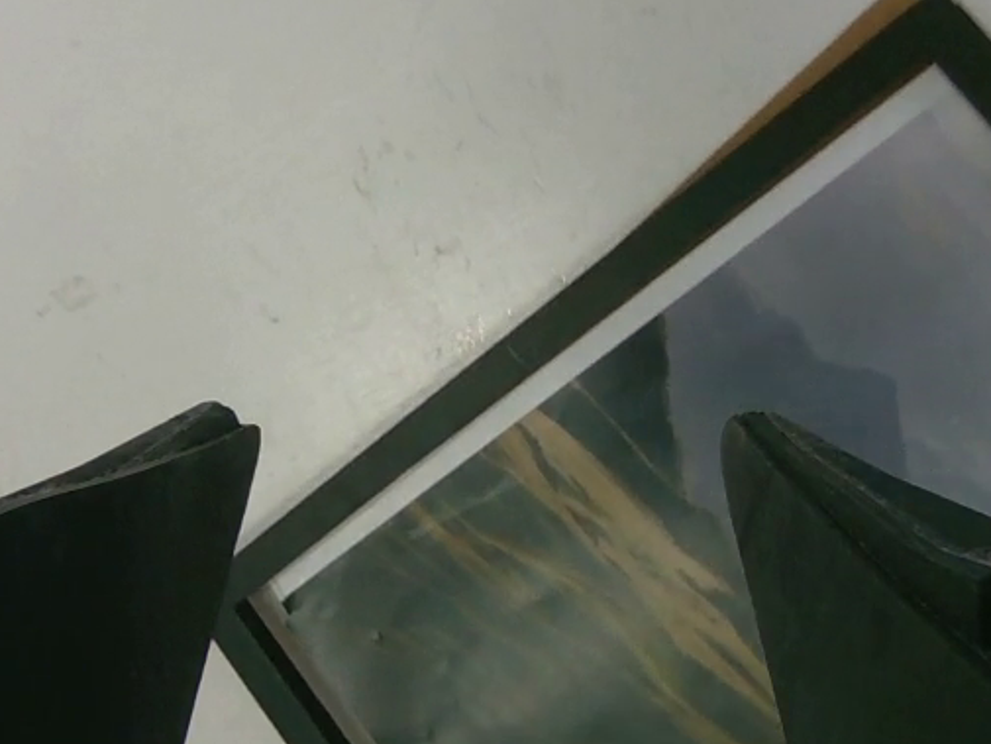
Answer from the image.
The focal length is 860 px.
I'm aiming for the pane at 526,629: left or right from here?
right
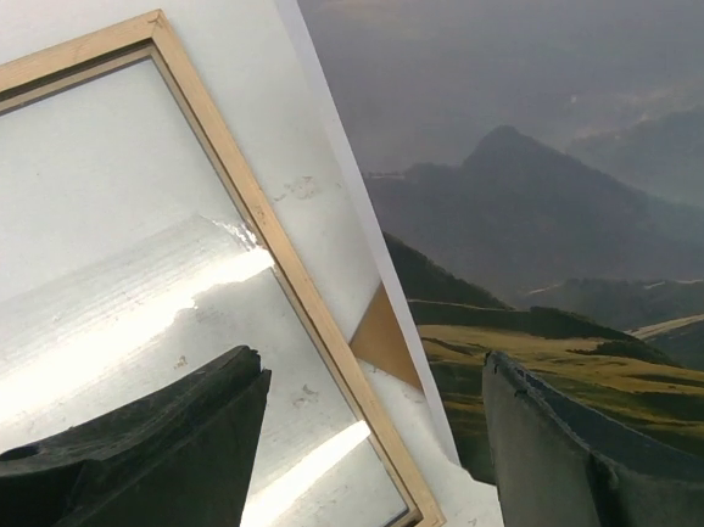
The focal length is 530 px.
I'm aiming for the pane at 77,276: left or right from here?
left
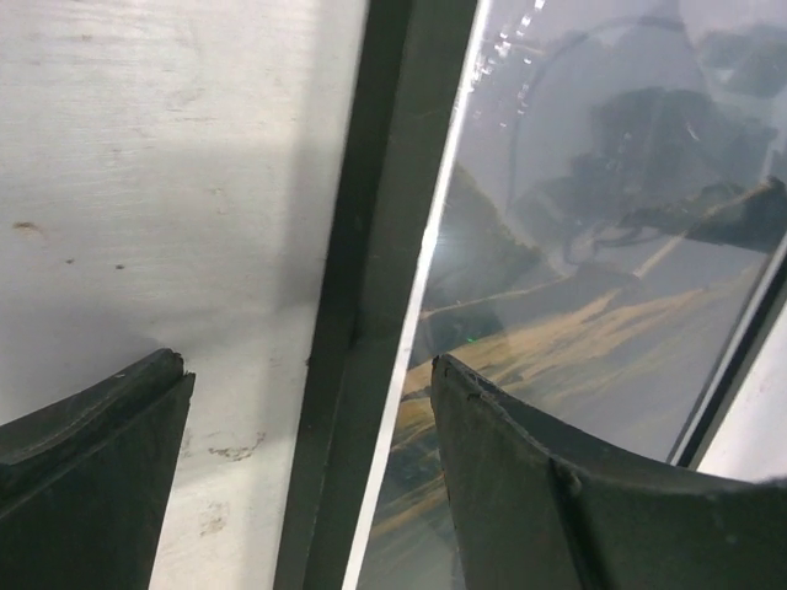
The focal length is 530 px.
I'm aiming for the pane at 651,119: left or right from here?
right
